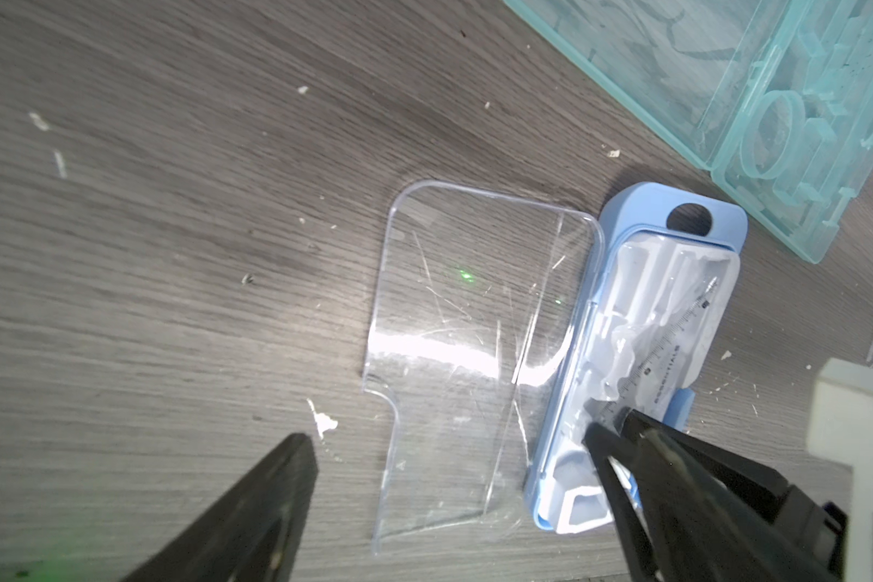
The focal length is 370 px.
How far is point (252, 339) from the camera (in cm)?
13.7
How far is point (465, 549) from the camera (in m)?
0.214
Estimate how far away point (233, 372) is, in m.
0.138
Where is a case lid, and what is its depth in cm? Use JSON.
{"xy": [486, 263], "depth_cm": 16.8}
